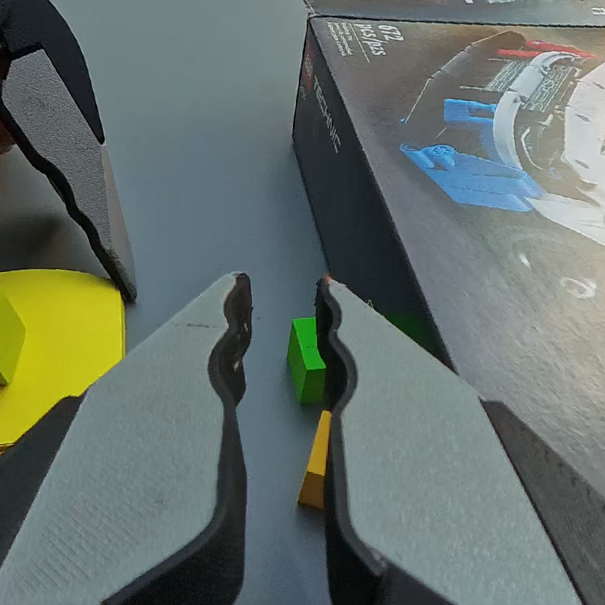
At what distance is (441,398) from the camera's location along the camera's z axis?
3.80 inches

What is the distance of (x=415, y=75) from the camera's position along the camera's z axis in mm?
279

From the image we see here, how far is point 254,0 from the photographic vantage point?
18.84 inches

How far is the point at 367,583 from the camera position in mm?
68

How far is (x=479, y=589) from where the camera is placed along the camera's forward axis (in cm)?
6.5

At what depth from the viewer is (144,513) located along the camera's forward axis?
7.3cm

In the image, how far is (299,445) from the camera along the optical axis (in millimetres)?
220

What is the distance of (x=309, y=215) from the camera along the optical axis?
313mm

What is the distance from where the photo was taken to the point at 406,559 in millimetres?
68
